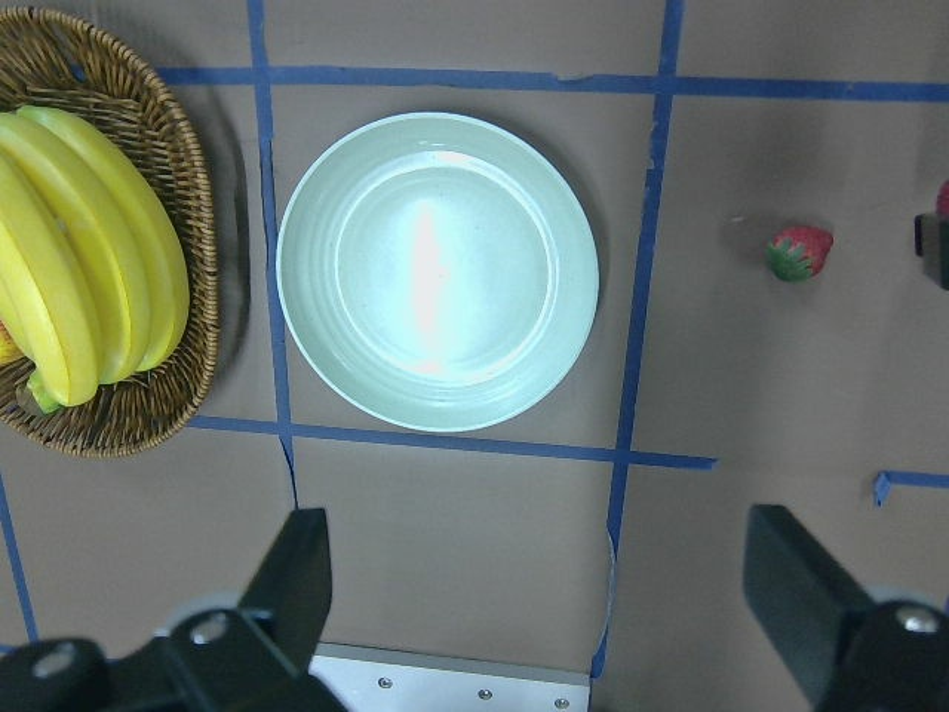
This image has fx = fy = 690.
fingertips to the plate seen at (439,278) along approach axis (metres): 0.289
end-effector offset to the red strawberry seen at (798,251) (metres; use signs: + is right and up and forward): [+0.157, +0.047, +0.246]
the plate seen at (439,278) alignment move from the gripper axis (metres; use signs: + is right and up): [-0.047, +0.028]
